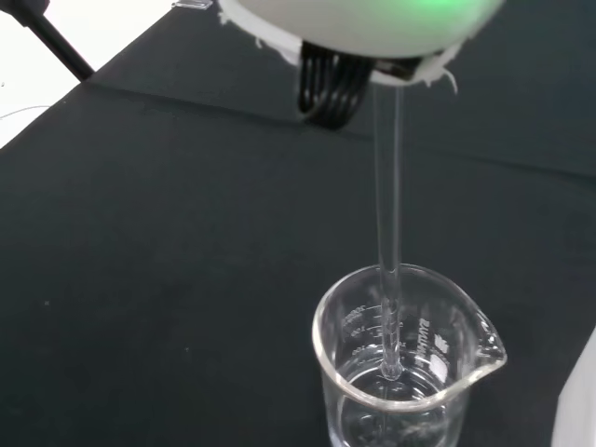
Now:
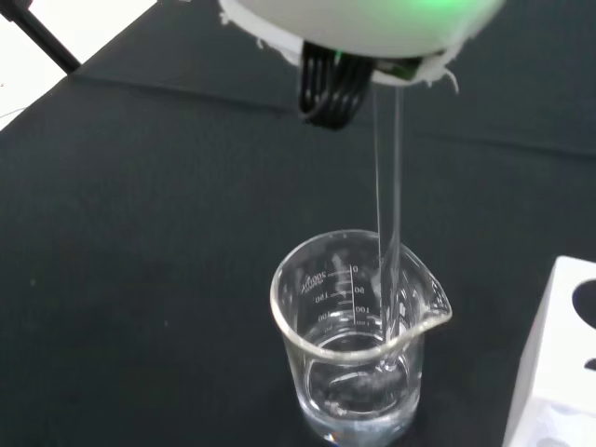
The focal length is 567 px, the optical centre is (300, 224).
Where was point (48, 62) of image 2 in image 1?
[62, 69]
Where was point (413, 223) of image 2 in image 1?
[441, 249]
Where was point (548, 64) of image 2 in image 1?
[574, 88]
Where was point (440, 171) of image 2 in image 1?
[468, 196]
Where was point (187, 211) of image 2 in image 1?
[206, 230]
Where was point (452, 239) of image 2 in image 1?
[483, 268]
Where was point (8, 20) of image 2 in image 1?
[23, 25]
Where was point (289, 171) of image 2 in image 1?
[311, 191]
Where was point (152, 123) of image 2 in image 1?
[168, 135]
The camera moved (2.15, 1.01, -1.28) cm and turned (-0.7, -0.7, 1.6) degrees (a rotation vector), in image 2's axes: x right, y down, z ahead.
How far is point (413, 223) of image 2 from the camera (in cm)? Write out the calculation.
In image 1: (441, 249)
Lens distortion: small
Without the rotation = (441, 249) rotated by (0.7, 0.7, -1.6) degrees = (449, 238)
Parallax in x = 449 - 413 = 36 px
Pixels from centre = 449 - 300 = 149 px
Depth = (focal length * move right - pixels from centre * move ahead) / parallax = (567 * 2.15 - 149 * (-1.28)) / 36 = (1219.05 - (-190.72)) / 36 = 1409.77 / 36 = 39.2 cm
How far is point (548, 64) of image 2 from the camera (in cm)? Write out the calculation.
In image 1: (574, 88)
Lens distortion: small
Without the rotation = (574, 88) rotated by (0.7, 0.7, -1.6) degrees = (579, 72)
Parallax in x = 579 - 548 = 31 px
Pixels from centre = 579 - 300 = 279 px
Depth = (focal length * move right - pixels from centre * move ahead) / parallax = (567 * 2.15 - 279 * (-1.28)) / 31 = (1219.05 - (-357.12)) / 31 = 1576.17 / 31 = 50.8 cm
